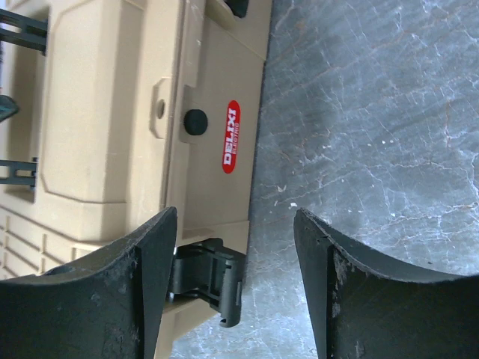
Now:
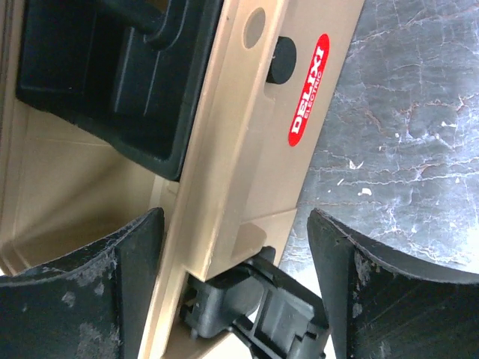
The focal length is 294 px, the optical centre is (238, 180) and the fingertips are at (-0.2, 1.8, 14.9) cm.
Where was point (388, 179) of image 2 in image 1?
[304, 192]
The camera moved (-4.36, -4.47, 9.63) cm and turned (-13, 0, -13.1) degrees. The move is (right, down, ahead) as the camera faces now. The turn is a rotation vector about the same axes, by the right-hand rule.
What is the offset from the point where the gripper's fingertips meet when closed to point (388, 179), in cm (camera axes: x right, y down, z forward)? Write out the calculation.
In image 1: (304, 192)
Lens distortion: small
Corrected for the turn = (304, 192) rotated by (13, 0, 13.1) degrees = (308, 140)
Shift in x = 308 - 388 = -80 px
Pixels from centre = 308 - 238 = 70 px
Depth = (focal length * move right - pixels from centre * move ahead) / shift = (294 * (-4.36) - 70 * 9.63) / (-80) = (-1281.84 - 674.1) / (-80) = -1955.94 / (-80) = 24.4 cm
Right of the camera ~ 12.6 cm
Down from the camera ~ -0.1 cm
Offset = (right, down, depth) - fingertips = (12.6, -0.1, 24.4) - (-0.2, 1.8, 14.9) = (12.8, -1.9, 9.5) cm
Is that point where the fingertips would close? no
